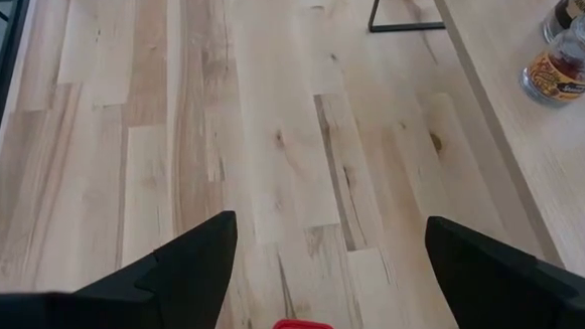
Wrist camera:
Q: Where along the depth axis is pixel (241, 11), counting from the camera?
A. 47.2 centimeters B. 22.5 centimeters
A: A
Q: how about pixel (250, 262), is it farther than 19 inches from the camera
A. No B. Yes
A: A
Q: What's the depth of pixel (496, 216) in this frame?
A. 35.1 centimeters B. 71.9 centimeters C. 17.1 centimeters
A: A
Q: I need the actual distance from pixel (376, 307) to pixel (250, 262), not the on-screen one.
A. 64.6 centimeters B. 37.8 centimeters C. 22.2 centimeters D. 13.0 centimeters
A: D
